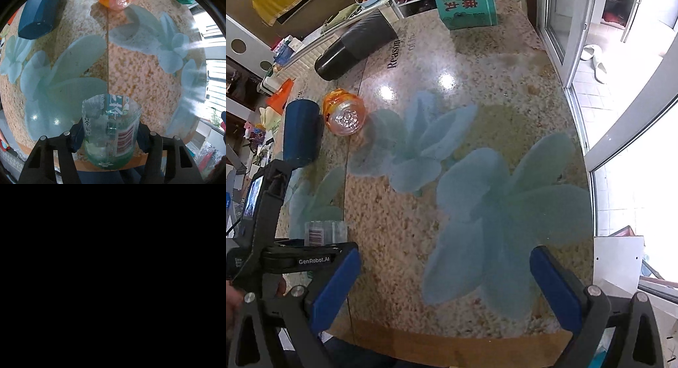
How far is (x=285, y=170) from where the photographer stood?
0.14 metres

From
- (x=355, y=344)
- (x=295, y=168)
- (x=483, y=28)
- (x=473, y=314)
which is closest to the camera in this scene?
(x=473, y=314)

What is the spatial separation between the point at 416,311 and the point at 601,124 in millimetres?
1205

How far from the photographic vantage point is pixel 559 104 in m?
0.22

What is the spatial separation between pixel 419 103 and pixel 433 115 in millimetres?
33

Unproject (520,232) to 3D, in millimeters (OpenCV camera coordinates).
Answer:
(72, 50, 202)

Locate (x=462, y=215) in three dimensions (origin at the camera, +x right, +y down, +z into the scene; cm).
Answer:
(1.1, 3.4, 22.1)

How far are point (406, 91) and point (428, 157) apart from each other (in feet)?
0.39

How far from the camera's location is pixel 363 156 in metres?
0.27

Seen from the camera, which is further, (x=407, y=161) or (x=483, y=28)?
(x=483, y=28)

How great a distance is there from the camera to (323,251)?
0.15 meters

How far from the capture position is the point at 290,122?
0.855 feet

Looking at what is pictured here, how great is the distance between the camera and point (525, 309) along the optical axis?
18.0cm

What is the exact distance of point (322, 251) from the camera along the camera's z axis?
154mm

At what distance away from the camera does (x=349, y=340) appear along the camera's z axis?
21.8 centimetres

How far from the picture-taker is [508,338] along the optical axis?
6.91 inches

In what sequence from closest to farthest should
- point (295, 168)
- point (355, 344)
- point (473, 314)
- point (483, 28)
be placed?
point (473, 314)
point (355, 344)
point (483, 28)
point (295, 168)

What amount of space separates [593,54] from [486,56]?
4.361 ft

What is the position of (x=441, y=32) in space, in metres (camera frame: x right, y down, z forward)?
(-0.017, -0.278, 0.295)

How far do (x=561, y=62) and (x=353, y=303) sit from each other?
137.6cm

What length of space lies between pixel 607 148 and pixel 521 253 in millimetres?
644

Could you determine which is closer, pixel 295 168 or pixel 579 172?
pixel 579 172

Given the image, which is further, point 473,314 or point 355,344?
point 355,344
